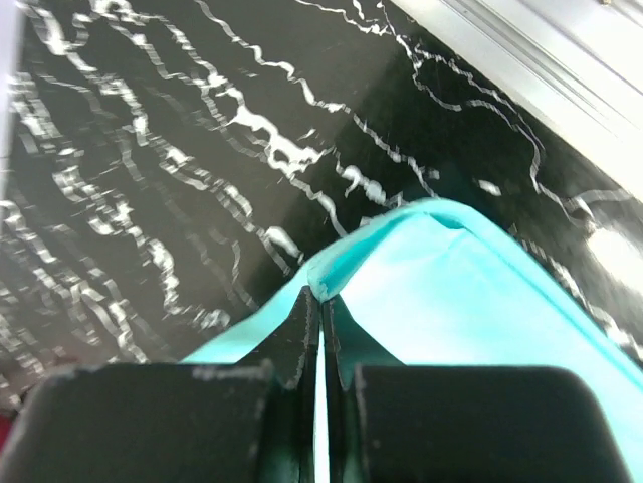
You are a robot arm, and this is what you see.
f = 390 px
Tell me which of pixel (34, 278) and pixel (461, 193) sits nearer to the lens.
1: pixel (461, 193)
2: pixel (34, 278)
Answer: 1
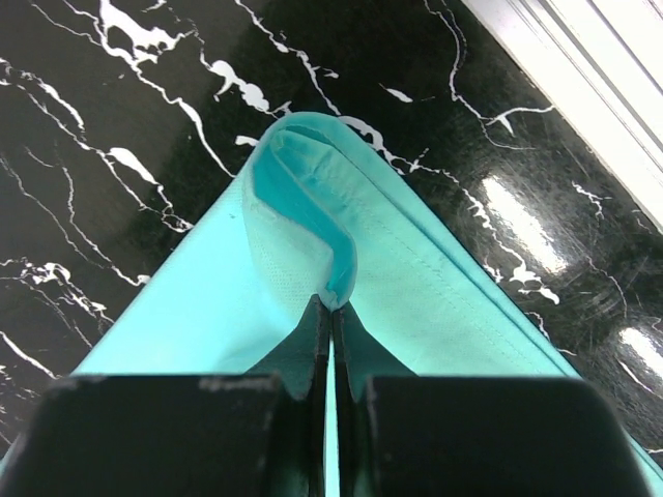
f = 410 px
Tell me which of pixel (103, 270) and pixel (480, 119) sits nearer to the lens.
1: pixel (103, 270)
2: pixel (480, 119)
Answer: 2
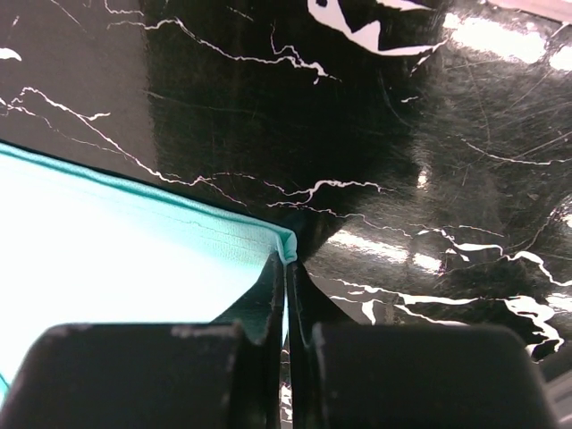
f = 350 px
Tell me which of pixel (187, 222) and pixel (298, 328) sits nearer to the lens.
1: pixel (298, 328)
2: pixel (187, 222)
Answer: 1
